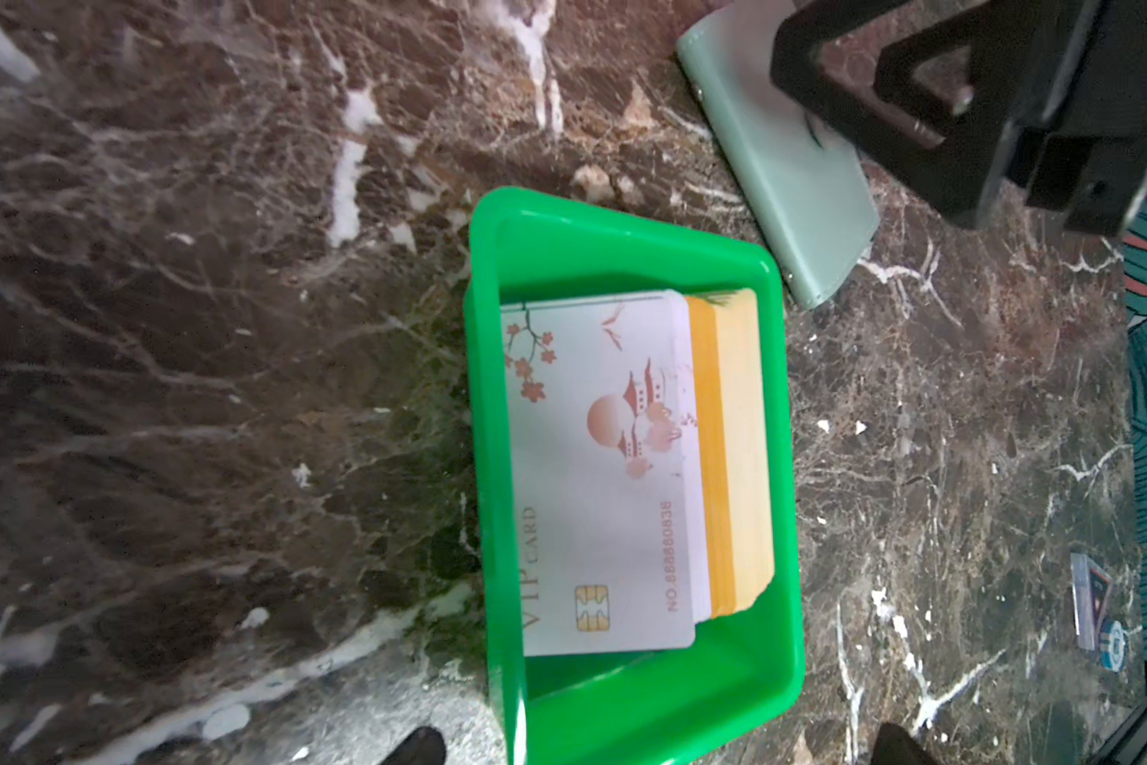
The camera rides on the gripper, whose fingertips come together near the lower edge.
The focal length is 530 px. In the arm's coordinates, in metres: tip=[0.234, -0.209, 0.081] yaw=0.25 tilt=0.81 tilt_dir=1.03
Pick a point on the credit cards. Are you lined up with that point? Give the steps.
Credit cards: at (607, 471)
Spot straight below the gripper: (498, 657)
Gap right in the picture ≈ 0.017 m
Gap up in the picture ≈ 0.049 m
Picture right, in the arm's axes = (cos(yaw), sin(yaw)) = (cos(0.25), sin(0.25)) = (0.969, 0.247)
Picture up, in the arm's axes = (-sin(yaw), cos(yaw)) = (-0.247, 0.969)
Move = gap right × picture right + gap up × picture up = 0.017 × (0.969, 0.247) + 0.049 × (-0.247, 0.969) = (0.004, 0.052) m
New position = tip + move = (0.234, -0.209) + (0.004, 0.052) = (0.238, -0.157) m
Length of the move = √(0.004² + 0.052²) = 0.052 m
Lined up (within 0.02 m)? 0.052 ≥ 0.02, so no
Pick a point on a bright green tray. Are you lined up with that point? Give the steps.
Bright green tray: at (614, 243)
Spot straight below the gripper: (498, 657)
Gap right in the picture ≈ 0.013 m
Gap up in the picture ≈ 0.103 m
Picture right, in the arm's axes = (cos(yaw), sin(yaw)) = (cos(0.25), sin(0.25)) = (0.969, 0.247)
Picture up, in the arm's axes = (-sin(yaw), cos(yaw)) = (-0.247, 0.969)
Move = gap right × picture right + gap up × picture up = 0.013 × (0.969, 0.247) + 0.103 × (-0.247, 0.969) = (-0.013, 0.103) m
New position = tip + move = (0.234, -0.209) + (-0.013, 0.103) = (0.221, -0.106) m
Length of the move = √((-0.013)² + 0.103²) = 0.104 m
Lined up (within 0.02 m)? 0.104 ≥ 0.02, so no
